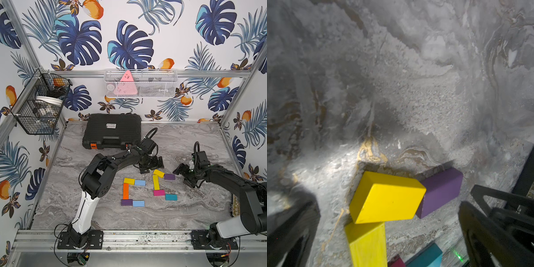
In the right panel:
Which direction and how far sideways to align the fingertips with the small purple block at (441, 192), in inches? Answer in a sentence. Laterally, the small purple block at (441, 192) lies away from the gripper tips by 2.1 in right.
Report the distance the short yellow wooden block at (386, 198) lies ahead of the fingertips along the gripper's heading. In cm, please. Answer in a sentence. Counting only the direction the gripper points, the short yellow wooden block at (386, 198) is ahead of the jaw tips by 1.4 cm.
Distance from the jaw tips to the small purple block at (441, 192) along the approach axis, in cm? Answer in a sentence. To be level with the small purple block at (441, 192), the gripper must still advance 4.4 cm.
